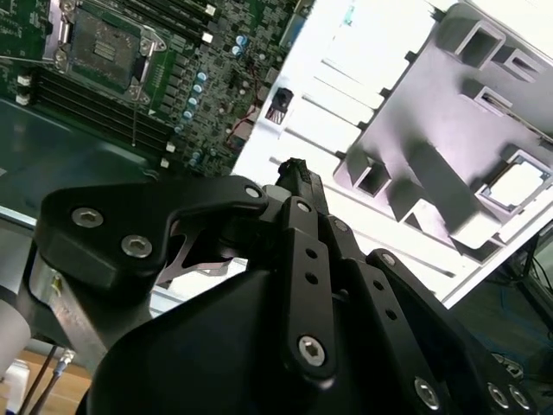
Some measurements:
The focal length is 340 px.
check: width of the grey holder block near <473, 41> < 2.2 cm?
no

